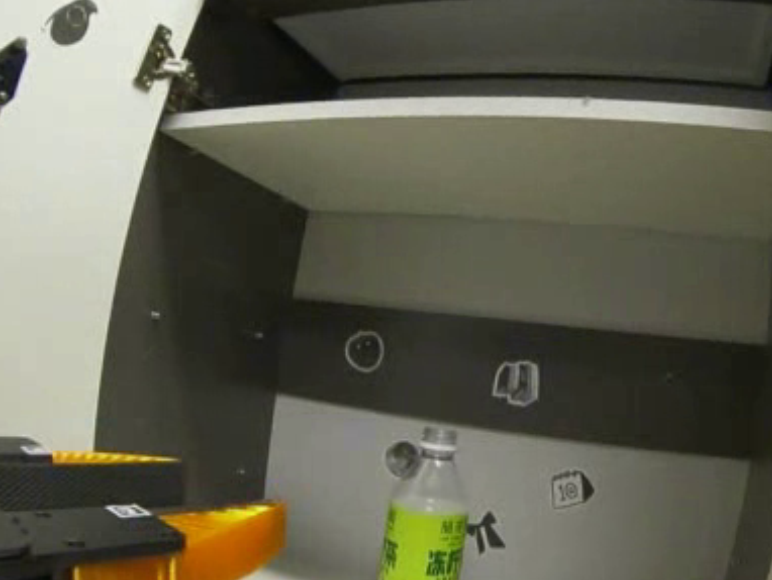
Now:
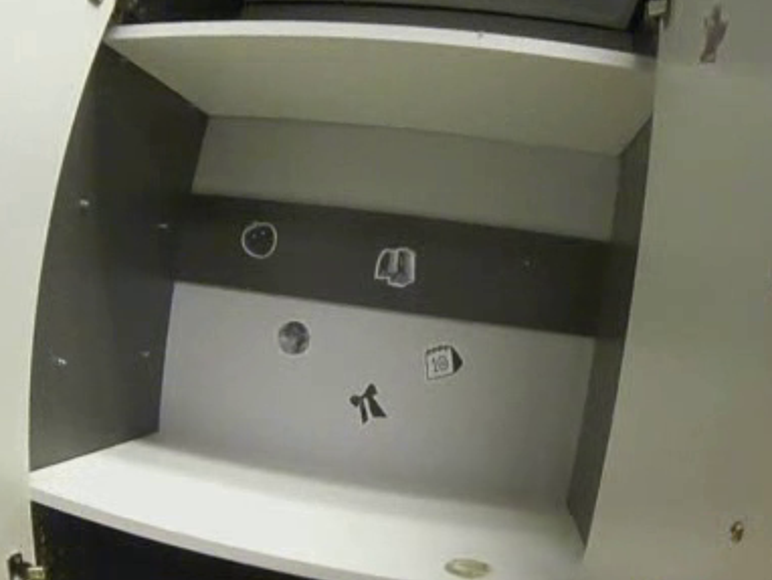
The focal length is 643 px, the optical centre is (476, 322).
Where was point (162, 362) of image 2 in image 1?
[262, 482]
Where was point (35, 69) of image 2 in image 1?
[75, 163]
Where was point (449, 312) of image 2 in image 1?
[578, 433]
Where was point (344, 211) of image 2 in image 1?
[457, 315]
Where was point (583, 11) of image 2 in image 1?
[709, 66]
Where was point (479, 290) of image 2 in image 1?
[613, 407]
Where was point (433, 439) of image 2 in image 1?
[556, 577]
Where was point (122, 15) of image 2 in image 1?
[181, 100]
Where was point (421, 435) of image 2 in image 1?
[542, 572]
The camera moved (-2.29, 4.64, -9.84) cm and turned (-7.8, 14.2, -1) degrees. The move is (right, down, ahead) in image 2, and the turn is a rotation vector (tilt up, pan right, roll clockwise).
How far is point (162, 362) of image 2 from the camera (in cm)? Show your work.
Match in image 1: (262, 482)
Lens distortion: too large to triangulate
Depth ~ 69.6 cm
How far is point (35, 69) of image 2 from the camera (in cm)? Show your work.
Match in image 1: (75, 163)
Lens distortion: too large to triangulate
Depth ~ 37.4 cm
